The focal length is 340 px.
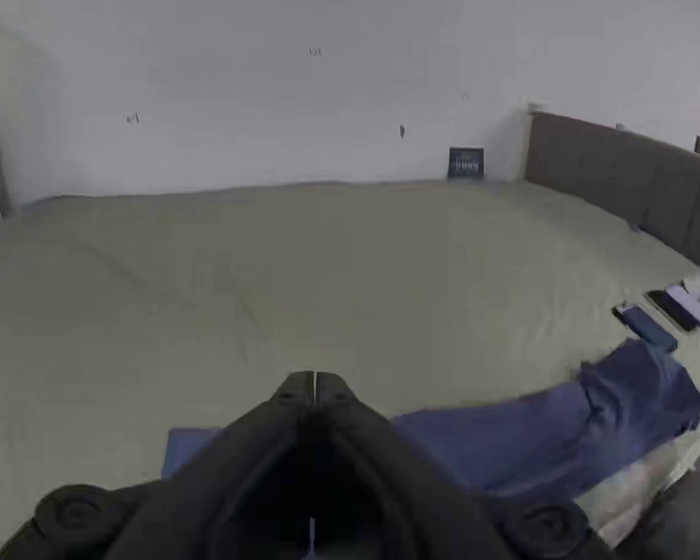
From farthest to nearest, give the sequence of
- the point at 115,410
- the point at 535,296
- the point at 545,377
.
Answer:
the point at 535,296, the point at 545,377, the point at 115,410

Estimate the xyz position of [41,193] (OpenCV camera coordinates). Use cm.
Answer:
(-116.7, -28.9, 91.3)

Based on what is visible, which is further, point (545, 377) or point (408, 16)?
point (408, 16)

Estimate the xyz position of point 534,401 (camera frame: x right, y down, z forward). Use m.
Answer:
(0.229, 0.155, 0.377)

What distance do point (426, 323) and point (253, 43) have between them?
1.006 meters

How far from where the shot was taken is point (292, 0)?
85.1 cm

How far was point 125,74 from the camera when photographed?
32.27 inches

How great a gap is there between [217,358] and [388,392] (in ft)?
0.707

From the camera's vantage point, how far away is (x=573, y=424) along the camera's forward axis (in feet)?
1.119

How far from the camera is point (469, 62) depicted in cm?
111.8

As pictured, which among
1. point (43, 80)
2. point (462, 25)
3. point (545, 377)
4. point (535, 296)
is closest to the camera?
point (545, 377)

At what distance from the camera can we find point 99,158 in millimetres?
931

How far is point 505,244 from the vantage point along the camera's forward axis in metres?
0.759

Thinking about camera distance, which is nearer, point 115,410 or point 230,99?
point 115,410

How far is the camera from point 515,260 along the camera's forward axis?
0.690 meters

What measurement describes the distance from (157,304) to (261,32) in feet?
3.051

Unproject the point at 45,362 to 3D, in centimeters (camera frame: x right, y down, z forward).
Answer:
(-41.0, 13.2, 34.0)

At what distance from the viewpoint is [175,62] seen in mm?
855

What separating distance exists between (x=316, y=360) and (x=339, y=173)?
3.034 ft

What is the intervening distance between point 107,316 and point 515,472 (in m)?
0.576

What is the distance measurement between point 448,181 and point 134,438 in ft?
4.089

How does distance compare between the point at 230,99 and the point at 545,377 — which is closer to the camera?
the point at 545,377

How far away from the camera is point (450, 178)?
1348mm
